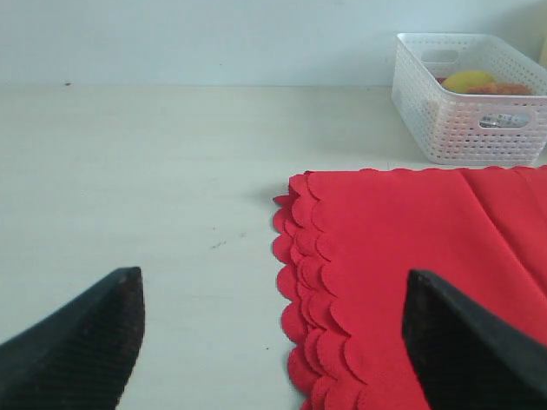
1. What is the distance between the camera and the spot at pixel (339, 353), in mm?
about 282 mm
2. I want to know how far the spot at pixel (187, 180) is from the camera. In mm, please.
about 444 mm
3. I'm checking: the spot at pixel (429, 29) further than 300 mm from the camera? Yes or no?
yes
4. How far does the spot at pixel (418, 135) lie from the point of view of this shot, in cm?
about 51.4 cm
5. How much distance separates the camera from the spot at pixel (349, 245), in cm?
about 36.6 cm
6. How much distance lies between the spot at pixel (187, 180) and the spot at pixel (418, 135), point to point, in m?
about 0.279 m
